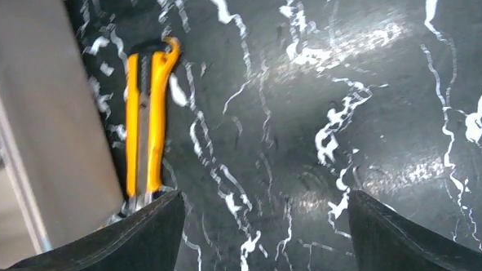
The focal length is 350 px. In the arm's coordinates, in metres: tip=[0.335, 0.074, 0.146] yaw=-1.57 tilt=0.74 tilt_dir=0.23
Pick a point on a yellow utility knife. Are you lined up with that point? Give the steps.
Yellow utility knife: at (152, 59)
Spot straight below the gripper: (291, 149)
Error right in the picture ≈ -0.103 m
Error up in the picture ≈ 0.069 m
Picture right, in the arm's axes = (cos(yaw), sin(yaw)) = (cos(-1.57), sin(-1.57)) = (0.001, -1.000)
Picture up, in the arm's axes = (-sin(yaw), cos(yaw)) = (1.000, 0.001)
Move = error right · picture right + error up · picture up = -0.103 · (0.001, -1.000) + 0.069 · (1.000, 0.001) = (0.069, 0.103) m
New position = tip + move = (0.335, 0.074) + (0.069, 0.103) = (0.404, 0.177) m
Distance to move = √(0.069² + 0.103²) = 0.124 m
Lined up (within 0.02 m)? 0.124 ≥ 0.02, so no
